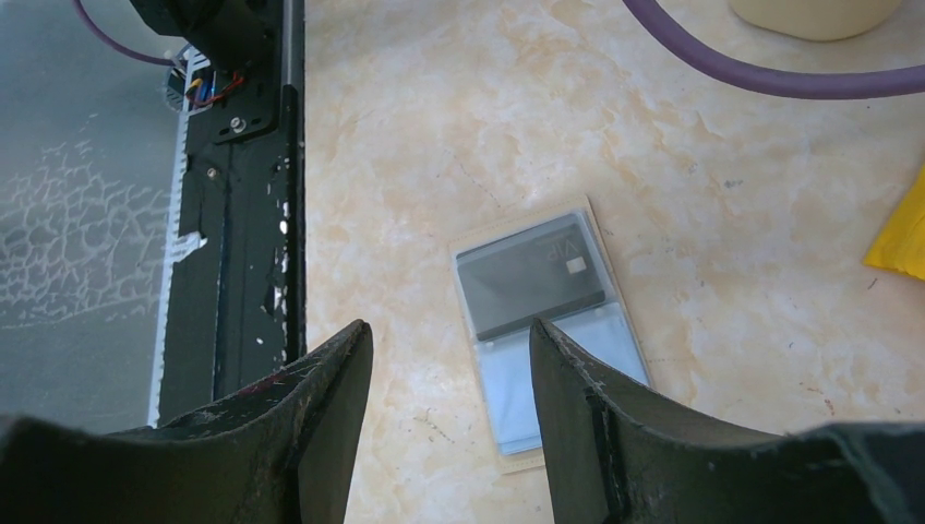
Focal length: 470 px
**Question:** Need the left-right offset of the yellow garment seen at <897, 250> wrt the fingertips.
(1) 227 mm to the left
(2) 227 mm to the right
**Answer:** 2

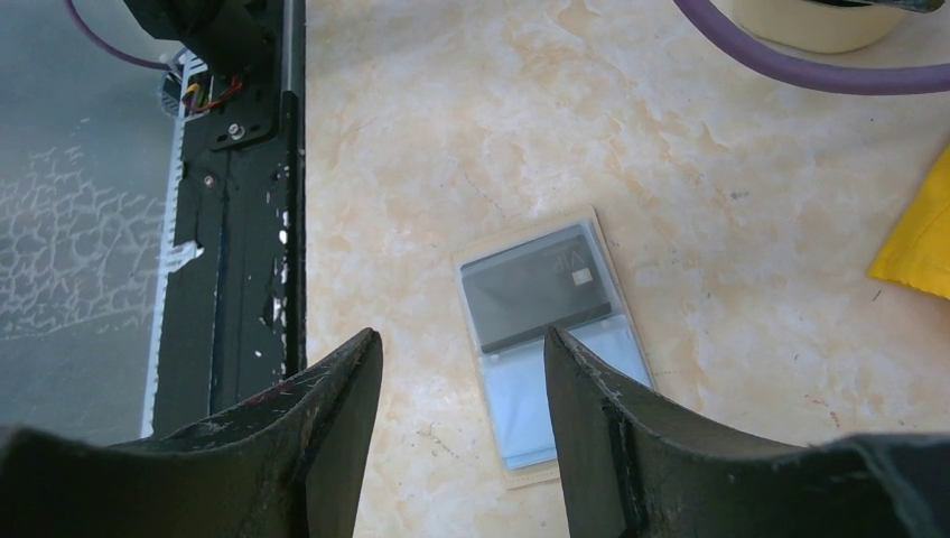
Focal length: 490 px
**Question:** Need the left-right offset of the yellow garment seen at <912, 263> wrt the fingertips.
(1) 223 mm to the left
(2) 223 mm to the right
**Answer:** 2

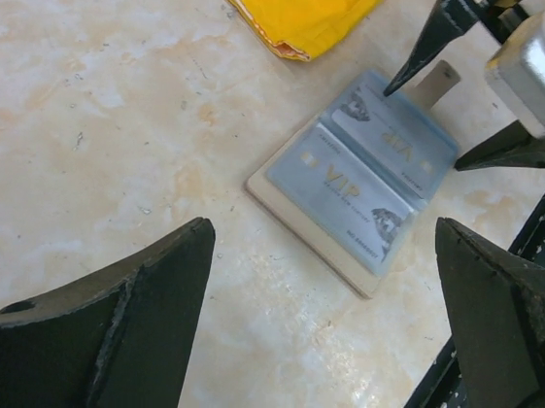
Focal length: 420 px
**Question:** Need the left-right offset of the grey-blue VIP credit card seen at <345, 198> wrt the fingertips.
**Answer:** 15 mm to the right

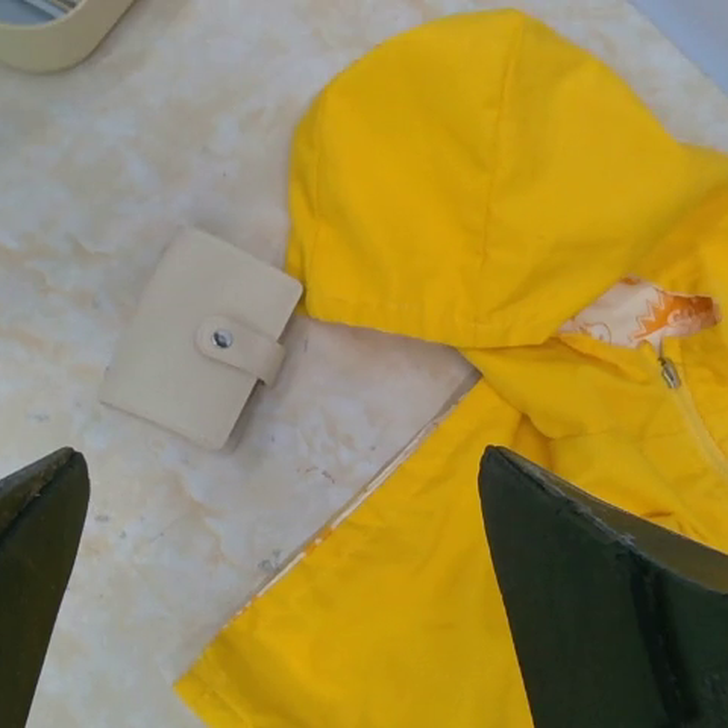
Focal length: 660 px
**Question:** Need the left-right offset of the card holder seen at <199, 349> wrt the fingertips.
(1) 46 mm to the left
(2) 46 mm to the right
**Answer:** 1

